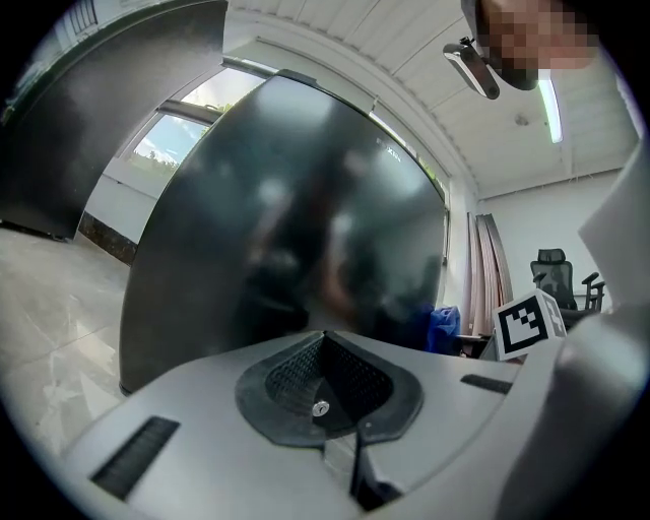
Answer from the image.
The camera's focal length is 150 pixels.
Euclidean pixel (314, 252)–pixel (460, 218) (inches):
106.8
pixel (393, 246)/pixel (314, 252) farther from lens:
pixel (393, 246)
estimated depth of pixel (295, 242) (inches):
5.3
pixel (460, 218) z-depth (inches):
71.8
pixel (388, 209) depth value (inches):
7.4
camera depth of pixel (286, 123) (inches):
5.3
